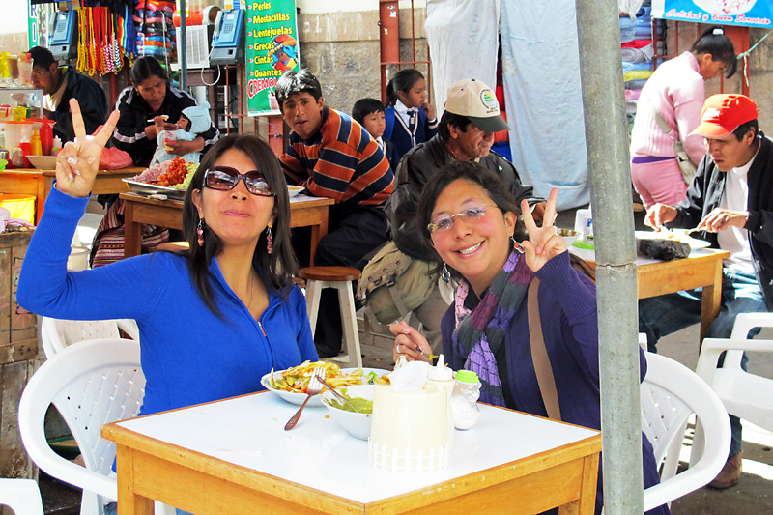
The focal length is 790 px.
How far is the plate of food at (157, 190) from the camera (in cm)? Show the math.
Edge pixels: (122, 180), (185, 194)
Real size across the view ≈ 39.1 cm
Size in the image = √((185 − 122)² + (194 − 180)²) = 65 px
Depth = focal length × real size / size in the image = 790 × 39.1 / 65 = 475.2 cm
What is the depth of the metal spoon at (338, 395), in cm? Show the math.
Edge pixels: (315, 376), (358, 411)
Real size across the view ≈ 12.1 cm
Size in the image = √((358 − 315)² + (411 − 376)²) = 55 px
Depth = focal length × real size / size in the image = 790 × 12.1 / 55 = 173.8 cm
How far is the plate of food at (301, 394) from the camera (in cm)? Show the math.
Edge pixels: (260, 379), (388, 372)
Real size across the view ≈ 32.4 cm
Size in the image = √((388 − 260)² + (379 − 372)²) = 128 px
Depth = focal length × real size / size in the image = 790 × 32.4 / 128 = 200.0 cm
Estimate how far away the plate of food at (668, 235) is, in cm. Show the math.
Edge pixels: (635, 230), (711, 244)
Real size across the view ≈ 38.7 cm
Size in the image = √((711 − 635)² + (244 − 230)²) = 77 px
Depth = focal length × real size / size in the image = 790 × 38.7 / 77 = 397.1 cm
